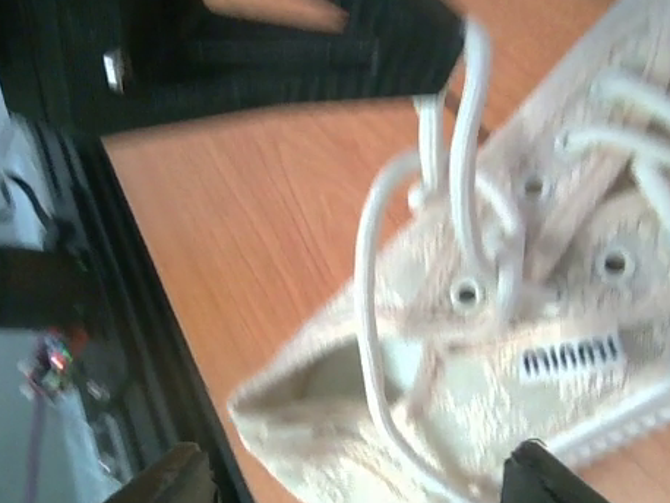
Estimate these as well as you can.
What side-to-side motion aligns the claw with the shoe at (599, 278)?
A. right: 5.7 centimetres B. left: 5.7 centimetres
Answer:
A
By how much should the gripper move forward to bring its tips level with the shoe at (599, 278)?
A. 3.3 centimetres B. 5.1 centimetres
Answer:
B
